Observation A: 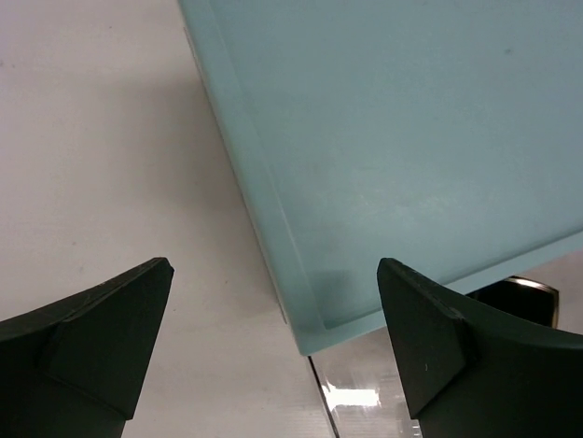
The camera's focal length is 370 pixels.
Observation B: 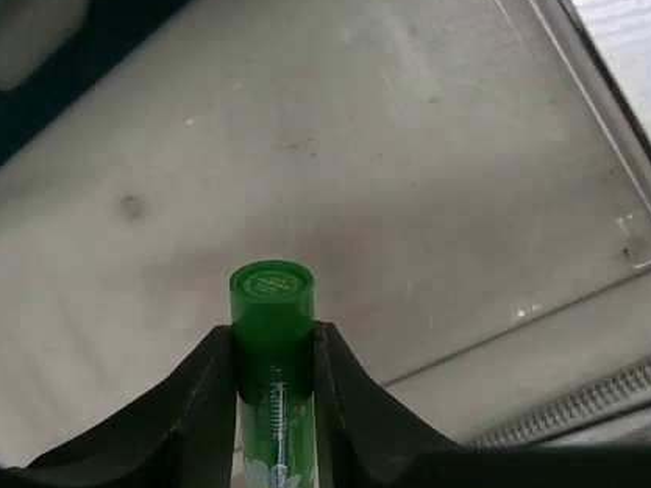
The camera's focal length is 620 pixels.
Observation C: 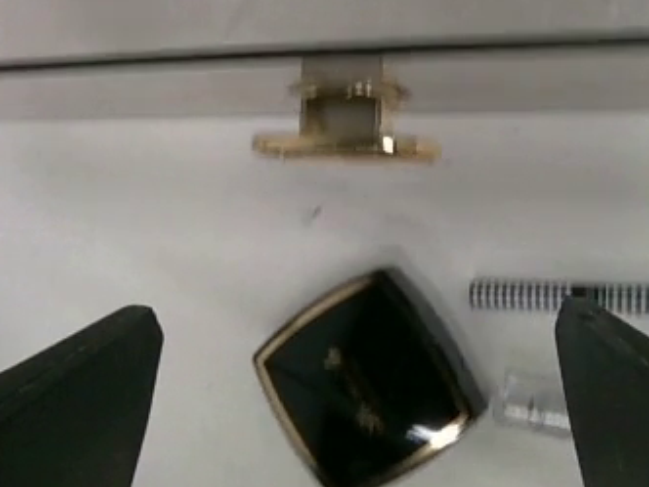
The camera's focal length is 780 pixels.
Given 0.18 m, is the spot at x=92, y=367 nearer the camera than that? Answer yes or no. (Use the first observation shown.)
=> yes
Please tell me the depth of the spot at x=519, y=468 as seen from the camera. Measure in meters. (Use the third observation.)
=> 0.263 m
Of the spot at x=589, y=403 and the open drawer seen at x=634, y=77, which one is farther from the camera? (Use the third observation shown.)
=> the open drawer seen at x=634, y=77
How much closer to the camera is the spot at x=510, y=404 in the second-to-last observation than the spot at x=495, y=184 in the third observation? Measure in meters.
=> 0.048 m
